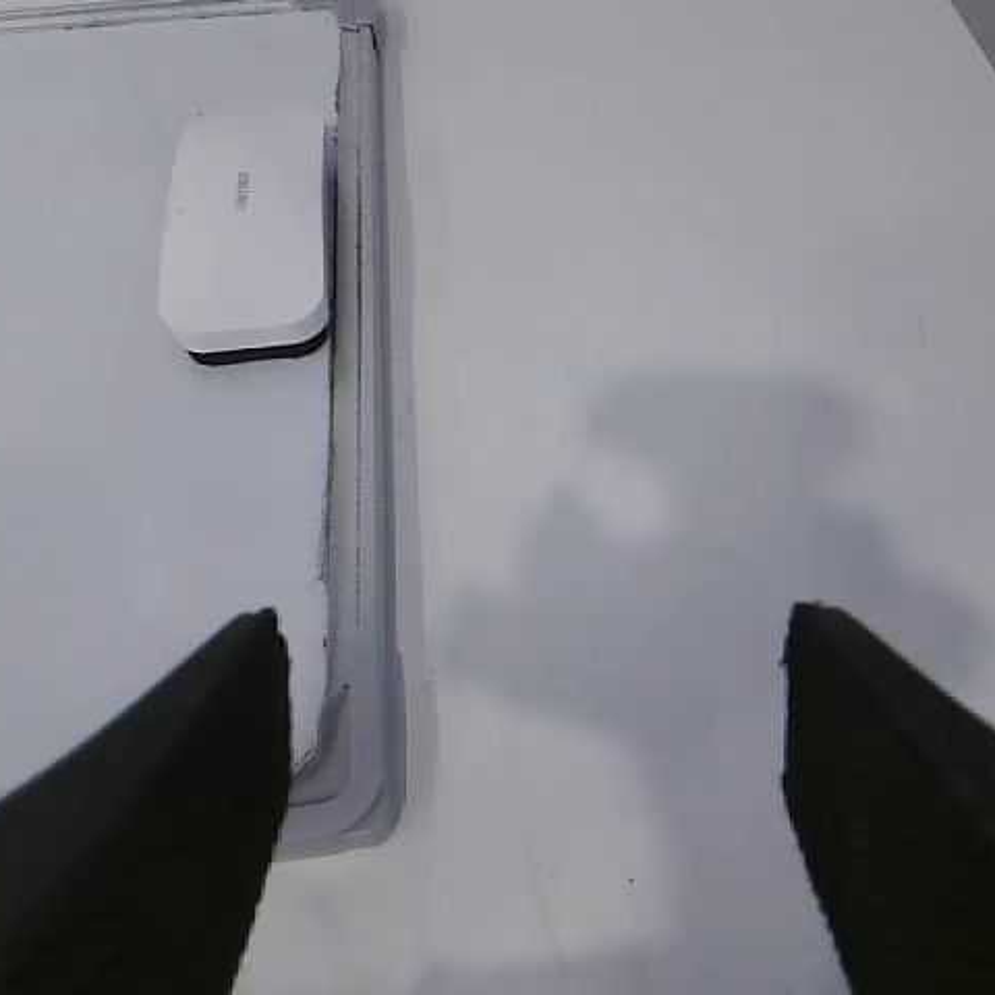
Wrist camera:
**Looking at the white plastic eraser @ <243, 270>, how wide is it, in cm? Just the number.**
6.2

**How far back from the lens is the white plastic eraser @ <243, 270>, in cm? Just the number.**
38.5

